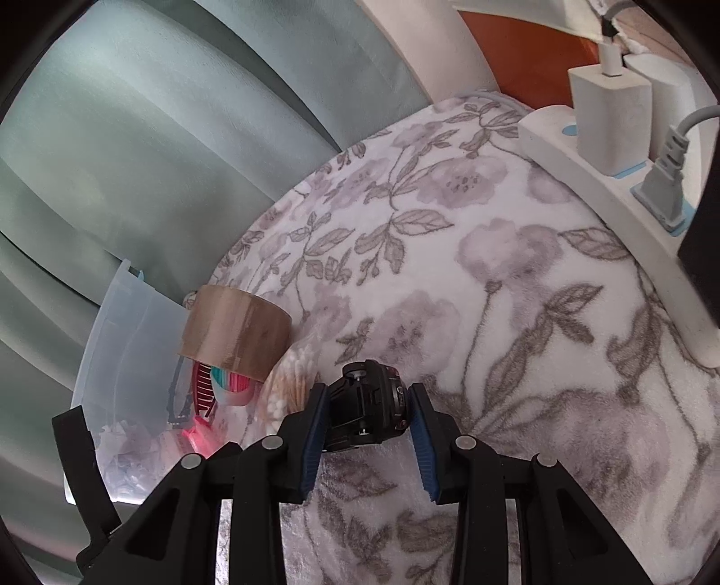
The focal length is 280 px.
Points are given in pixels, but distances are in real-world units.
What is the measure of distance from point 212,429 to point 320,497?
0.17m

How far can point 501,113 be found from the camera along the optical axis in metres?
0.18

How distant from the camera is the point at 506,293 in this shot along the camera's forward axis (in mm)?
128

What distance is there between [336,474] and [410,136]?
31.6 cm

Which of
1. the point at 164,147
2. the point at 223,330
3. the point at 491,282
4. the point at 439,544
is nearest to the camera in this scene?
the point at 439,544

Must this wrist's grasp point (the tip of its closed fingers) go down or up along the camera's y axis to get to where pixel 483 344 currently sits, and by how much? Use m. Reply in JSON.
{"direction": "up", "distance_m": 0.023}

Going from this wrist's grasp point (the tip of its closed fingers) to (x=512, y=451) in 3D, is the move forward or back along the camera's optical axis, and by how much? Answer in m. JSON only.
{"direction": "back", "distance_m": 0.033}

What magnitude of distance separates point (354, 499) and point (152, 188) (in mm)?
408

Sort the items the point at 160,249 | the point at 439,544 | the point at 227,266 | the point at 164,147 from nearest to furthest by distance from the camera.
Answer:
1. the point at 439,544
2. the point at 164,147
3. the point at 160,249
4. the point at 227,266

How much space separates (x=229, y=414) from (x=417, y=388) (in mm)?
215

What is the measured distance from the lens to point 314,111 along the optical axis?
248 millimetres

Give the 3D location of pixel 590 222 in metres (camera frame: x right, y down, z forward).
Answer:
(0.126, -0.052, 0.107)

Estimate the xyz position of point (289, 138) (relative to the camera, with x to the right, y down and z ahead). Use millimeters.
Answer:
(-86, -209, 269)

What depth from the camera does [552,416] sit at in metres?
0.09

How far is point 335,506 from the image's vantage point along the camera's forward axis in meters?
0.14

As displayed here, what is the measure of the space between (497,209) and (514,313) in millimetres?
73

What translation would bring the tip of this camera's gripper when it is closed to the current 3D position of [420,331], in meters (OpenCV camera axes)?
(0.032, -0.028, 0.023)

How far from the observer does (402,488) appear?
0.12m

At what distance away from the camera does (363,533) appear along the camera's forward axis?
0.12 meters

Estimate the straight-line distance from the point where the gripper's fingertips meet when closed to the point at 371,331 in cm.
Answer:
5.3

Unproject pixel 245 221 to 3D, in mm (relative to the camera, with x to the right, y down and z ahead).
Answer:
(-175, -143, 374)

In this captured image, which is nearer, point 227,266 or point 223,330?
point 223,330

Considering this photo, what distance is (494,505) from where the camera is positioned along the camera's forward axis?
0.05 m

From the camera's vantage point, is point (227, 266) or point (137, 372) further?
point (227, 266)

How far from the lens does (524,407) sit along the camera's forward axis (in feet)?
0.33

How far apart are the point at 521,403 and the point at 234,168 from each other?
1.240ft

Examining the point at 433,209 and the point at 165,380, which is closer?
the point at 433,209
